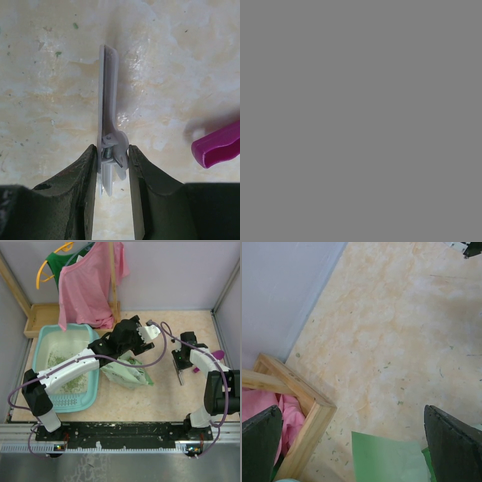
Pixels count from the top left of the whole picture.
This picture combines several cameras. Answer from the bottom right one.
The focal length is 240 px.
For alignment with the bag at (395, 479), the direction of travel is right.
